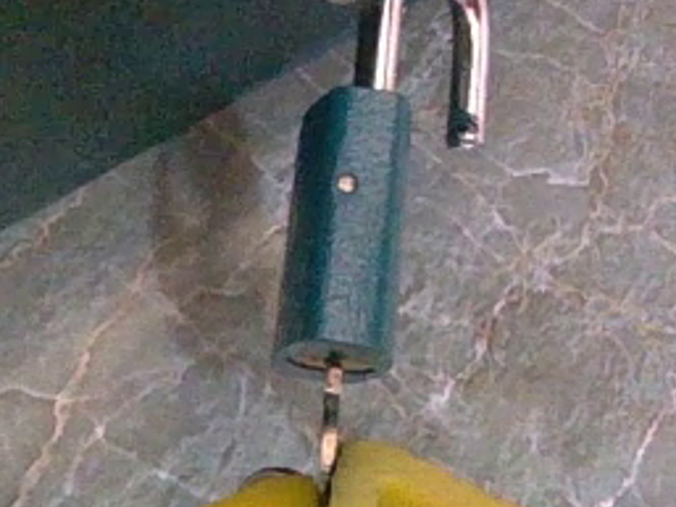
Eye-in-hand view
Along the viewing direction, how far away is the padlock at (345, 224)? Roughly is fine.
4 inches
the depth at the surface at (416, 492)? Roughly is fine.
3 inches
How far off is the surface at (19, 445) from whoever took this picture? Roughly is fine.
5 inches
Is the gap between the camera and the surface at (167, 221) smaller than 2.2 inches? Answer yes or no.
no
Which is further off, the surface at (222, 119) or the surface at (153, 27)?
the surface at (222, 119)
